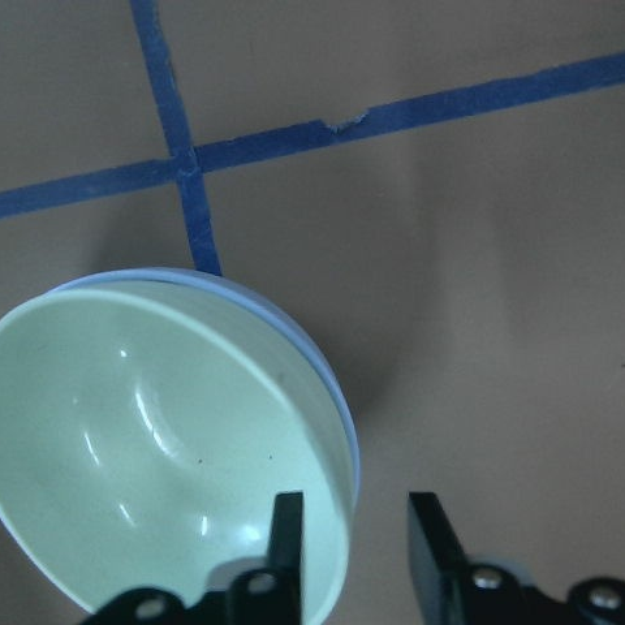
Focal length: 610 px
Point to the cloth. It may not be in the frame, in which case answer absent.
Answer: absent
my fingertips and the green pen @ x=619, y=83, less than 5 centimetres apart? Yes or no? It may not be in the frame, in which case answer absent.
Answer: absent
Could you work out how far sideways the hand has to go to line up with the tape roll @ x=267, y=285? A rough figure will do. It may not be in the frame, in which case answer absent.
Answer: absent
